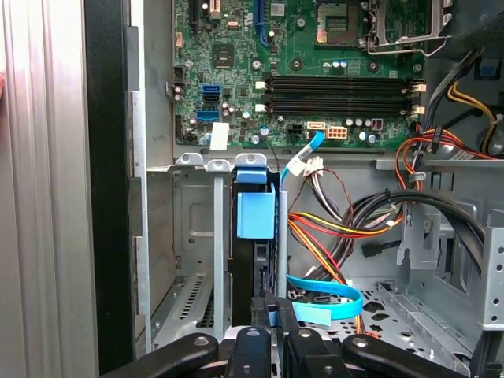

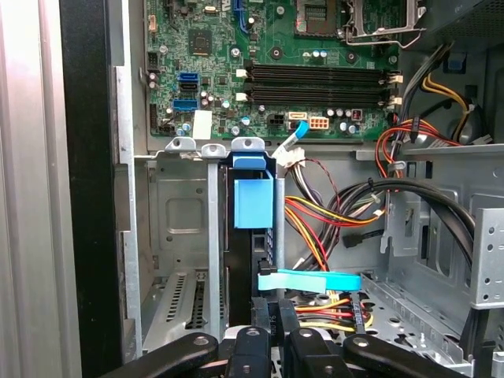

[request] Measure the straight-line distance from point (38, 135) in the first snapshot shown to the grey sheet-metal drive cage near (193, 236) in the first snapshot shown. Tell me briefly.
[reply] Best guess: 196 millimeters.
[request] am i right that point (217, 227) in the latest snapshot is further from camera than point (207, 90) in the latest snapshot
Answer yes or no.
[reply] no
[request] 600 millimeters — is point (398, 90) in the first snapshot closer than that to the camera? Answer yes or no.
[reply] yes
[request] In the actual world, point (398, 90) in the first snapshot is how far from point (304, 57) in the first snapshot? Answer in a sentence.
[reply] It comes to 97 millimeters.
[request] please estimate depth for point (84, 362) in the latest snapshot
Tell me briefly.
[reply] Looks like 145 millimeters.
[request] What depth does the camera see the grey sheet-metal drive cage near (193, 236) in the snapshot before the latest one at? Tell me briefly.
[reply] 333 millimeters from the camera.
